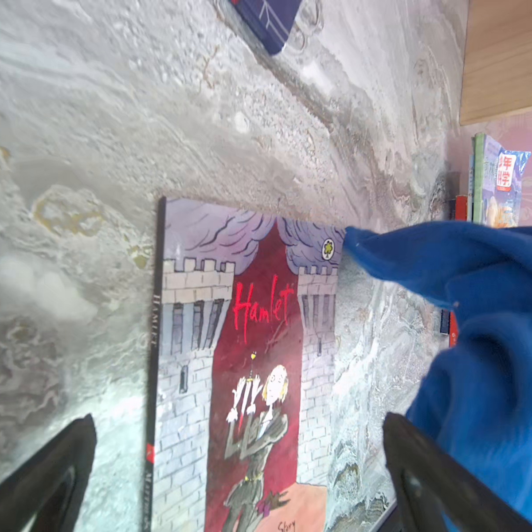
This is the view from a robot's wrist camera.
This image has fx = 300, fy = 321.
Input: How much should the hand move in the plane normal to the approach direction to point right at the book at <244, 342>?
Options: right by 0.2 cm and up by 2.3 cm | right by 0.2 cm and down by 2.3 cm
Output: right by 0.2 cm and down by 2.3 cm
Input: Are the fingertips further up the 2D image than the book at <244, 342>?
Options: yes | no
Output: no
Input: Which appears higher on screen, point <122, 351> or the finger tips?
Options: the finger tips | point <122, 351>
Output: point <122, 351>
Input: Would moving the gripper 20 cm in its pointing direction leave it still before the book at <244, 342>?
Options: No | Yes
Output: No
